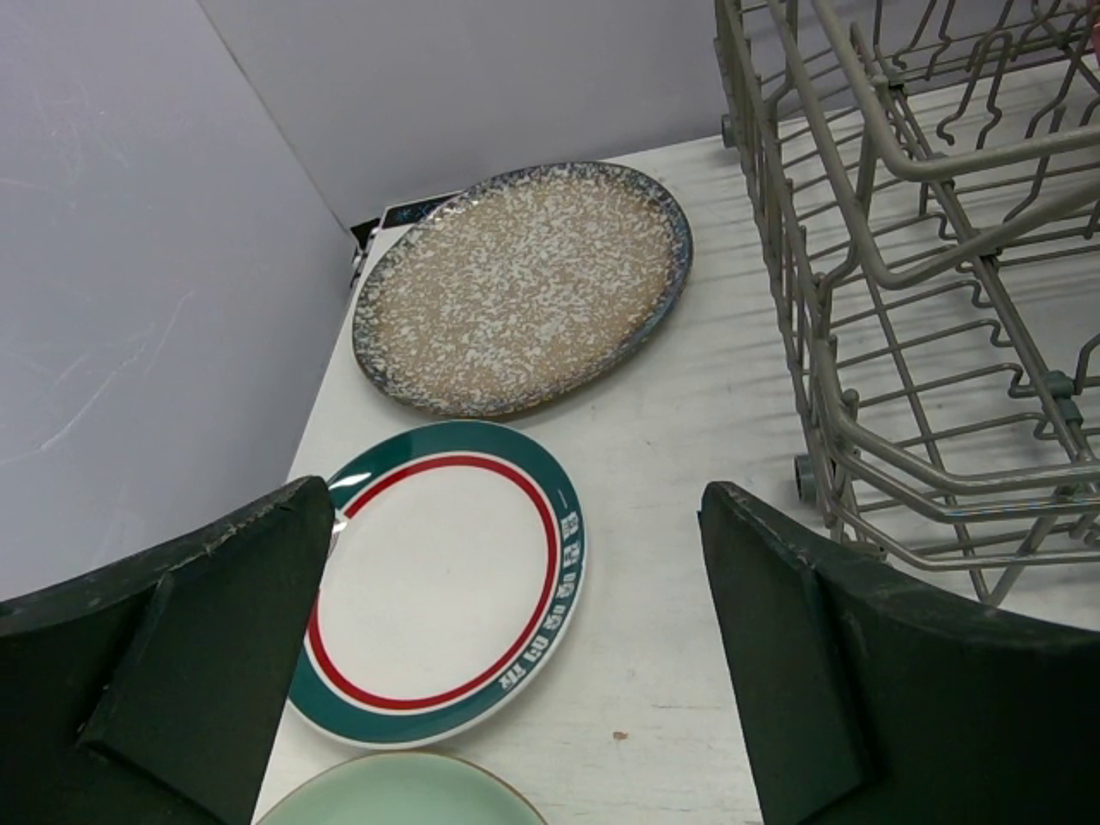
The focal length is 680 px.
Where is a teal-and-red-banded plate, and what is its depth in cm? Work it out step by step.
Position in the image: (452, 580)
Opposite edges: (415, 745), (477, 421)
Apparent size = sqrt((477 - 415)**2 + (745 - 421)**2) = 330 px
Physical size ~ 19.4 cm
Distance from the camera = focal length * physical size / apparent size = 680 * 19.4 / 330 = 40.0 cm
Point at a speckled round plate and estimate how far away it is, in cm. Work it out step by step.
Position in the image: (537, 279)
Opposite edges: (363, 367), (680, 209)
Apparent size = sqrt((680 - 363)**2 + (367 - 209)**2) = 354 px
Physical size ~ 26.9 cm
Distance from the camera = focal length * physical size / apparent size = 680 * 26.9 / 354 = 51.7 cm
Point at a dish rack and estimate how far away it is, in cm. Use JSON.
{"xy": [896, 155], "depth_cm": 16.1}
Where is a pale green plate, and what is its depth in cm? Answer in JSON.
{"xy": [387, 789], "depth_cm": 31.9}
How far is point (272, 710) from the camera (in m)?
0.119
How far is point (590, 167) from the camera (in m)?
0.584
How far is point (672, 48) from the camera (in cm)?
54.4
